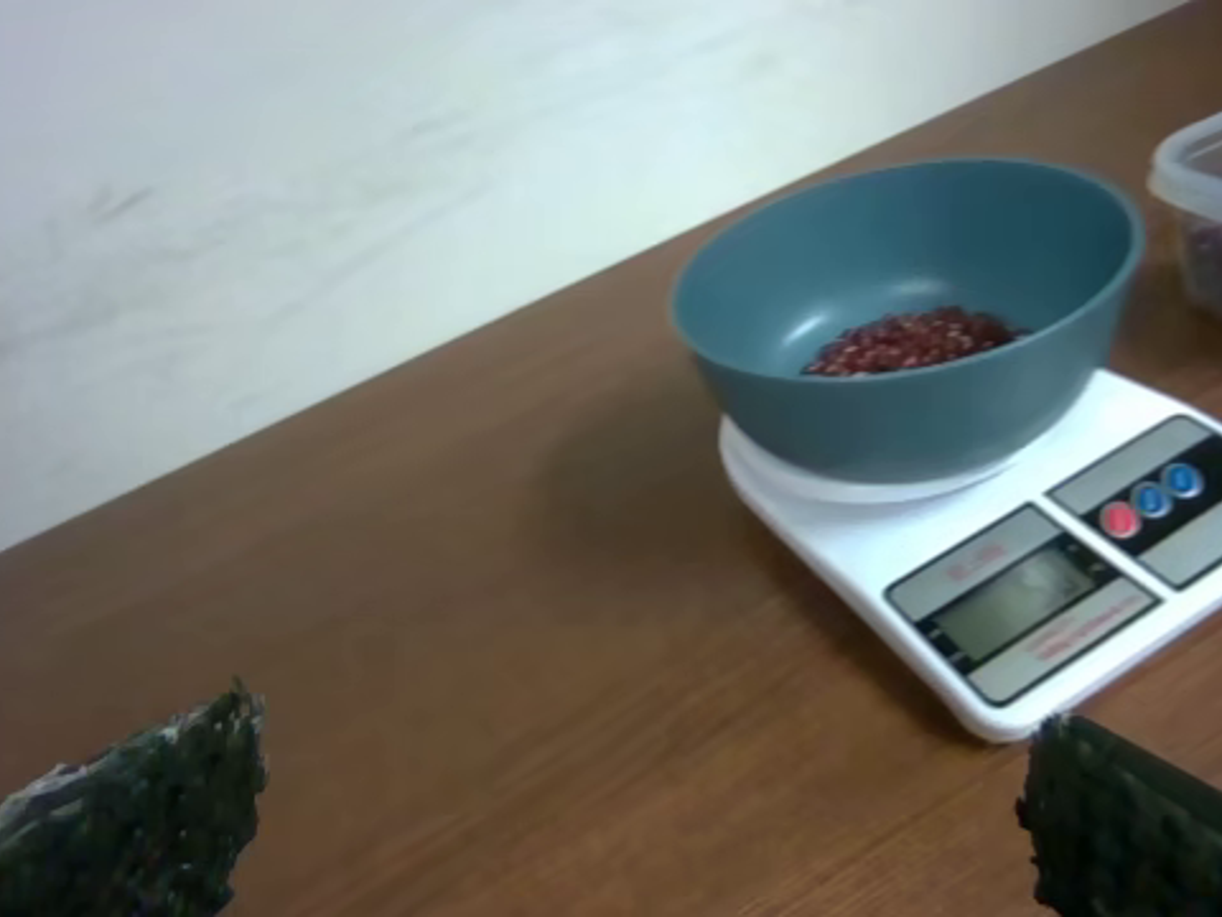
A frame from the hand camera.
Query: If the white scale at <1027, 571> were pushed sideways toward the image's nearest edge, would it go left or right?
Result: right
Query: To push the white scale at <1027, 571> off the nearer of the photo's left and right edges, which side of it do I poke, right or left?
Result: left
